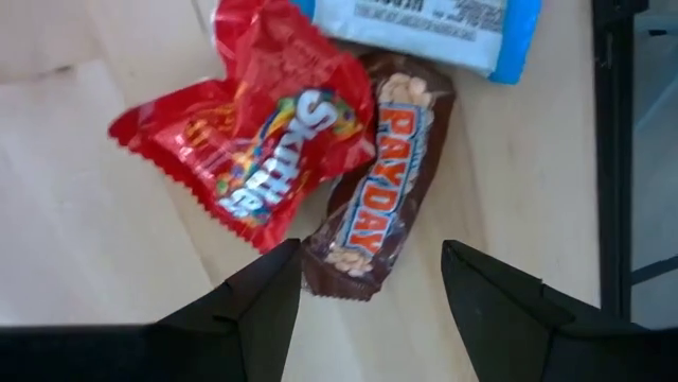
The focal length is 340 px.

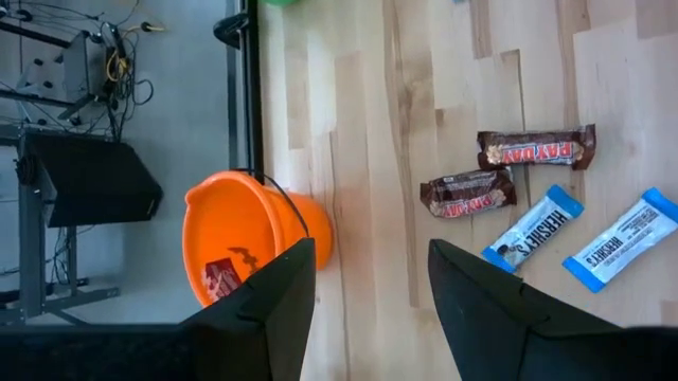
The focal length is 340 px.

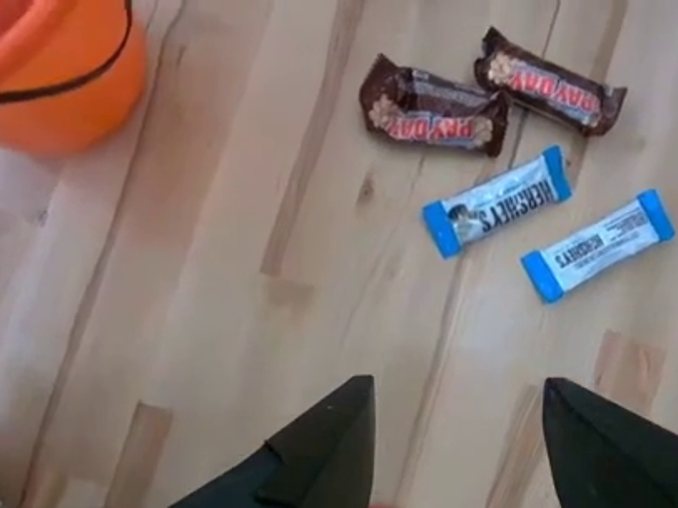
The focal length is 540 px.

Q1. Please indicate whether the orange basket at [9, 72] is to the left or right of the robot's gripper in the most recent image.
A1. left

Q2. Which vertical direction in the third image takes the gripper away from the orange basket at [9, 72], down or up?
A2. down

